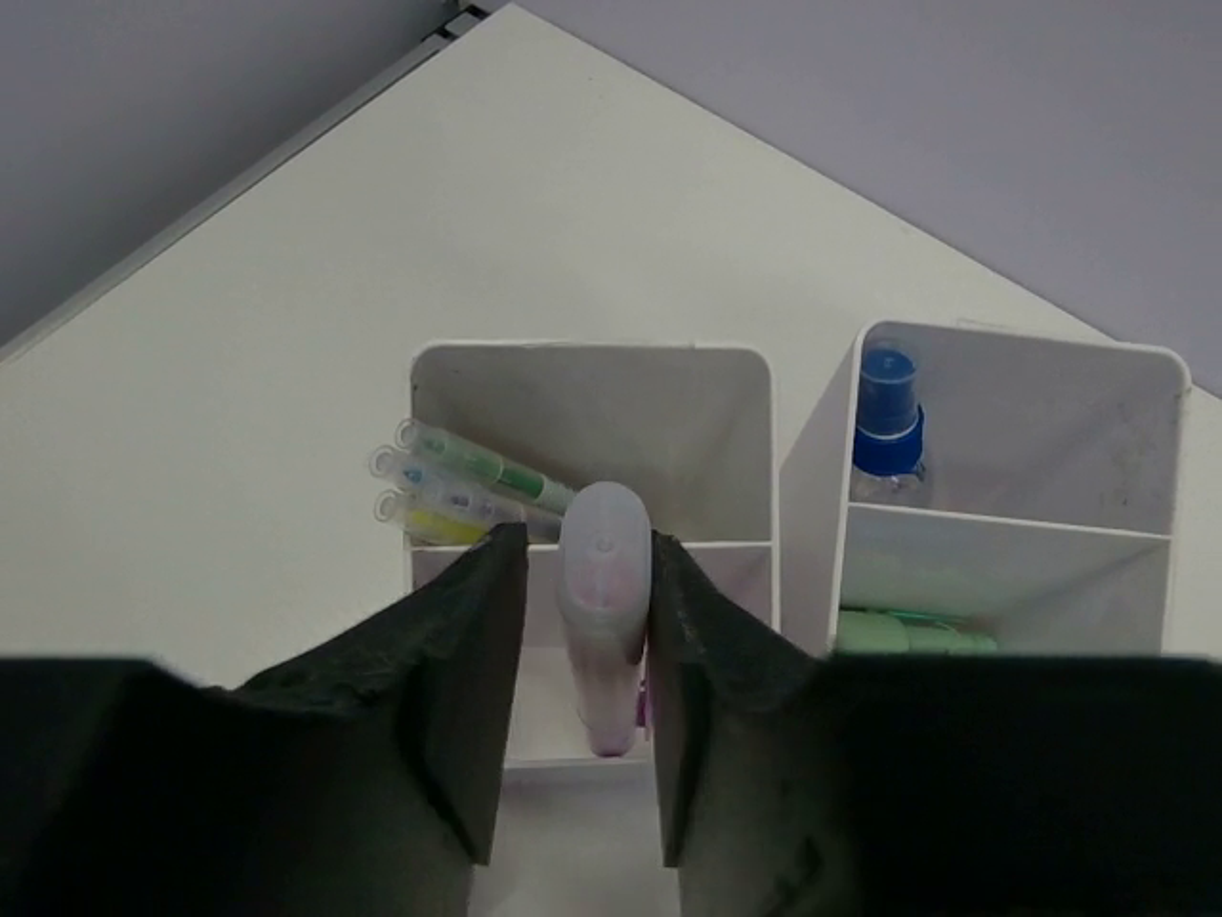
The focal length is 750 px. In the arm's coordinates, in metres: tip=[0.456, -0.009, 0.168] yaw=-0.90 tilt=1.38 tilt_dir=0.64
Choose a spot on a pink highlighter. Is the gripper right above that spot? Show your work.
Pink highlighter: at (604, 530)
Going straight down, the gripper lands at: (580, 549)
Offset right in the picture ≈ 0.001 m
Offset up in the picture ≈ -0.007 m (measured parallel to the ground, though from here the point appears above the landing spot)
Picture right, in the arm's axes = (cos(yaw), sin(yaw)) = (cos(-0.90), sin(-0.90)) = (0.622, -0.783)
Picture up, in the arm's axes = (-sin(yaw), cos(yaw)) = (0.783, 0.622)
Move = offset right × picture right + offset up × picture up = 0.001 × (0.622, -0.783) + (-0.007) × (0.783, 0.622) = (-0.005, -0.005) m
Target = tip + move = (0.456, -0.009) + (-0.005, -0.005) = (0.451, -0.014) m
Length of the move = √((-0.005)² + (-0.005)²) = 0.007 m
Lined up (within 0.02 m)? 0.007 < 0.02, so yes
